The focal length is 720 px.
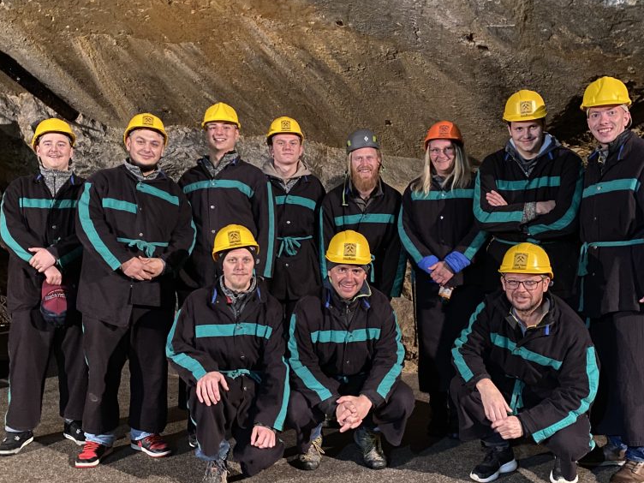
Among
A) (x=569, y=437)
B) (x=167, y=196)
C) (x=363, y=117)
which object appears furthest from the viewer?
(x=363, y=117)

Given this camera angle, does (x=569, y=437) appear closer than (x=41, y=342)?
Yes

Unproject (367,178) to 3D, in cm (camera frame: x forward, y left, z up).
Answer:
(423, -27, 37)

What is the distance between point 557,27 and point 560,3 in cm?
18

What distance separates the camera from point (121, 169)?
3894 mm

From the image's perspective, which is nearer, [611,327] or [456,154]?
[611,327]

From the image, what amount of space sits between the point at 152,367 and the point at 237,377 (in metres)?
0.64

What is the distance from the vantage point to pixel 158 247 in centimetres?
390

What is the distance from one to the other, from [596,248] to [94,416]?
8.89 feet

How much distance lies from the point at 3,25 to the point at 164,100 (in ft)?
4.06

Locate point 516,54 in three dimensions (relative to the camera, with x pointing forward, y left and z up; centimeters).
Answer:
(435, -117, 112)

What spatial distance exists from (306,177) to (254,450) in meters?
1.74

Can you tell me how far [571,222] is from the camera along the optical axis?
3793 millimetres

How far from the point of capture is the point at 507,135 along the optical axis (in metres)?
5.11

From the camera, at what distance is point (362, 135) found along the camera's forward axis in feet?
13.8

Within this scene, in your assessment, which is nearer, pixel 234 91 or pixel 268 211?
pixel 268 211

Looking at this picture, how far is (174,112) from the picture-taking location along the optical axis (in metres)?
5.76

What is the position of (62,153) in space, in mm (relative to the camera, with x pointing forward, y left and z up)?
(4074, 1470, 498)

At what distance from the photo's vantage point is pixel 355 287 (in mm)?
3672

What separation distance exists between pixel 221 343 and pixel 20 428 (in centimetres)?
136

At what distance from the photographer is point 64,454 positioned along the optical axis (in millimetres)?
3872

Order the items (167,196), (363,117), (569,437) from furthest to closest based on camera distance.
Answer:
(363,117) → (167,196) → (569,437)

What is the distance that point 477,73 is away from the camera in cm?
459
